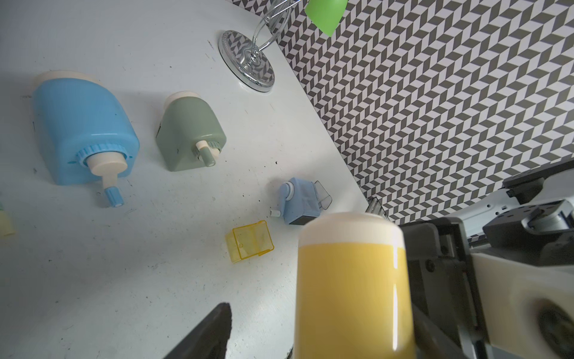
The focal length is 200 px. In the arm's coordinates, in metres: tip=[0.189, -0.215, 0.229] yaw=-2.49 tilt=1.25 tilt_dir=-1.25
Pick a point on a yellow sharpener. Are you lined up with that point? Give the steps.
Yellow sharpener: at (248, 240)
Going straight down, the gripper lands at: (167, 333)
Error right in the picture ≈ 0.076 m
Error up in the picture ≈ 0.124 m
Picture right, in the arm's axes = (cos(yaw), sin(yaw)) = (cos(-2.49), sin(-2.49)) = (-0.795, -0.606)
Picture up, in the arm's axes = (-sin(yaw), cos(yaw)) = (0.606, -0.795)
Move = error right × picture right + error up × picture up = 0.076 × (-0.795, -0.606) + 0.124 × (0.606, -0.795) = (0.015, -0.145) m
Goal = tip + move = (0.189, -0.215) + (0.015, -0.145) = (0.204, -0.360) m
Length of the move = √(0.015² + (-0.145)²) = 0.146 m
Lined up (within 0.02 m)? 0.146 ≥ 0.02, so no
